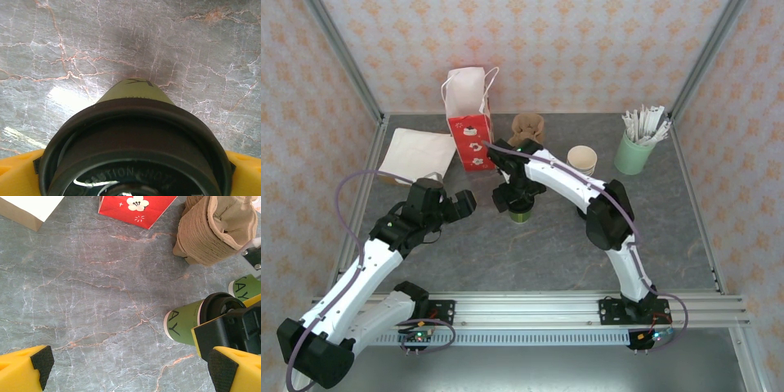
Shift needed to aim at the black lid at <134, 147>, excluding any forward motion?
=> 1 mm right and 34 mm up should do it.
